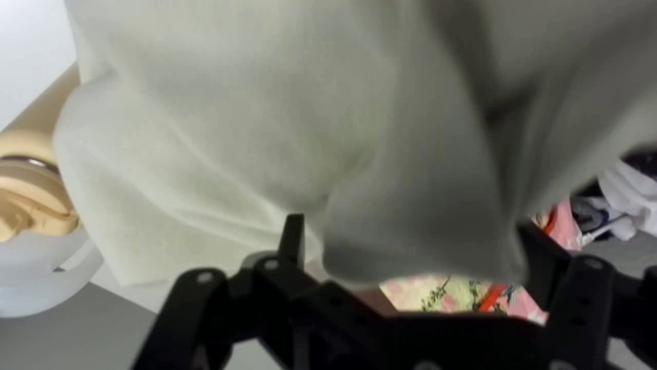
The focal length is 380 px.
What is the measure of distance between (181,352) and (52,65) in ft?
1.439

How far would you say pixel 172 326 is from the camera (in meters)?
0.088

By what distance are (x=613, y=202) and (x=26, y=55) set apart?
2.463 ft

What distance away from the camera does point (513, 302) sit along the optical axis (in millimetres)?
365

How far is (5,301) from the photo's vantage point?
42.8cm

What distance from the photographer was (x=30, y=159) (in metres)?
0.289

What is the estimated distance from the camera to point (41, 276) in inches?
17.36

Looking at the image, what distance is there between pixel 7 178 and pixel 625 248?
2.566 feet

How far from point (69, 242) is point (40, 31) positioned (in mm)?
234

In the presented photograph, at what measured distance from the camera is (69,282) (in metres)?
0.474

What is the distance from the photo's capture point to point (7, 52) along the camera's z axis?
38.3cm

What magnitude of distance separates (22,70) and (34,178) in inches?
7.66

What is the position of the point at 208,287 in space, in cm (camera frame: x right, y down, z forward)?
(-3.4, 2.8, 10.4)

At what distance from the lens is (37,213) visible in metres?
0.289

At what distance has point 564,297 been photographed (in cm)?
9.1

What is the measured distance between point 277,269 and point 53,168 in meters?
0.273

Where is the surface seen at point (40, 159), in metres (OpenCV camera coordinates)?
(-0.223, -0.021, 0.289)

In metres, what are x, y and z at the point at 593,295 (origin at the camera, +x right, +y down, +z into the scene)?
(0.065, 0.027, 0.093)
